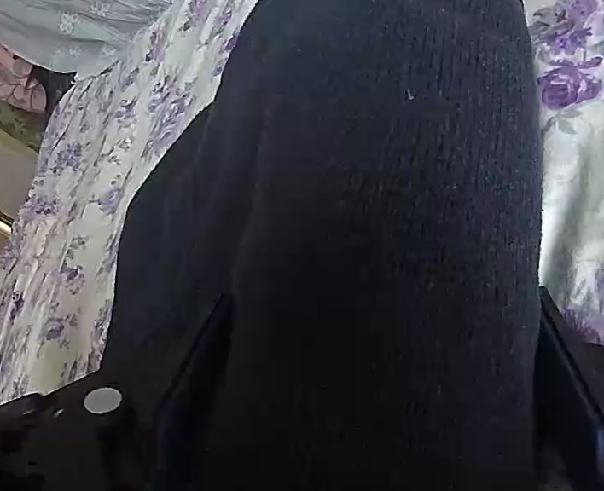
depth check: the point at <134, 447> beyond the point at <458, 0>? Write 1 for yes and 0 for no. 0
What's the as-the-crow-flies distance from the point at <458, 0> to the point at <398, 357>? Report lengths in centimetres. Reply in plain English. About 8.3 cm, straight-line.
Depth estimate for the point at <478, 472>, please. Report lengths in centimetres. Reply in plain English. It's about 7.7 cm away.
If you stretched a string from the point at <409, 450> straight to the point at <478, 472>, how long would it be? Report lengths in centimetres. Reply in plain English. Estimated: 1.2 cm.
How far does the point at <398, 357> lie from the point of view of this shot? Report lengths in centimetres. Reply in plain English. Its depth is about 8.4 cm.
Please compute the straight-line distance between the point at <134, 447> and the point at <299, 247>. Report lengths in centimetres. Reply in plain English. I'd say 4.6 cm.
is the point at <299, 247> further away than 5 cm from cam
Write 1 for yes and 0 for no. 1
